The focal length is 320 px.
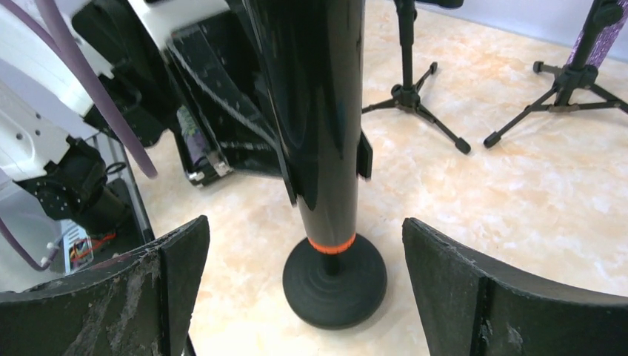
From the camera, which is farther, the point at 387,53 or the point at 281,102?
the point at 387,53

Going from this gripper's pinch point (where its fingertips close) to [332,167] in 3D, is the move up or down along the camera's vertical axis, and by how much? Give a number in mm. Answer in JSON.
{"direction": "up", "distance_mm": 26}

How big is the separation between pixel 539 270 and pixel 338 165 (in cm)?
29.2

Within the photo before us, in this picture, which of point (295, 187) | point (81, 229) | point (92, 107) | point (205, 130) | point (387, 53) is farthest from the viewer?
point (387, 53)

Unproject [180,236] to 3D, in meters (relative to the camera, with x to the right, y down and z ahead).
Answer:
(-0.049, 0.020, 0.116)

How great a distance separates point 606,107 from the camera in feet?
1.284

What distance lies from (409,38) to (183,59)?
0.322 meters

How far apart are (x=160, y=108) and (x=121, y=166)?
36.2 centimetres

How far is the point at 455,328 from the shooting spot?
9.5 cm

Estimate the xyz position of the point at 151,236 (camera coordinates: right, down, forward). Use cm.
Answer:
(-24.3, 8.3, 47.6)

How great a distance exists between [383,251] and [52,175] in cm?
40.3

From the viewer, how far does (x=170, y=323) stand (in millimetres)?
107

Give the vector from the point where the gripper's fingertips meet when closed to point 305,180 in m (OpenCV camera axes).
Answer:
(0.000, -0.020, 0.003)

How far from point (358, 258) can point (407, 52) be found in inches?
11.07

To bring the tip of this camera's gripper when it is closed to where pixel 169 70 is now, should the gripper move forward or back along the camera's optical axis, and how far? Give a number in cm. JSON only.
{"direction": "forward", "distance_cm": 6.4}

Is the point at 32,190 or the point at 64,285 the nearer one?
the point at 64,285

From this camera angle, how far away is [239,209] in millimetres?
466

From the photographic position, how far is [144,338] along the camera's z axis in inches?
3.54

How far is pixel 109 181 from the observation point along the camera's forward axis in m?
0.581

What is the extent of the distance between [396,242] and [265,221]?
0.579ft

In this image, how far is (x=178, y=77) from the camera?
0.212 meters

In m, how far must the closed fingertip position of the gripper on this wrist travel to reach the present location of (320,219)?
0.028

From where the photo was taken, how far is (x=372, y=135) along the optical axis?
49.8 cm

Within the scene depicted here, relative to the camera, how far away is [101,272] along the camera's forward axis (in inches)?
3.26

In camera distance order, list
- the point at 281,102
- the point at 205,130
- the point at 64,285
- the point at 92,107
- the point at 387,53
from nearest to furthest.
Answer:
the point at 64,285
the point at 281,102
the point at 205,130
the point at 92,107
the point at 387,53

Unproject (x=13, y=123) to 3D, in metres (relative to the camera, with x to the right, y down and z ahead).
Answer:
(-0.327, -0.062, 0.344)

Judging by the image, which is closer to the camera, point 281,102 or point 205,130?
point 281,102
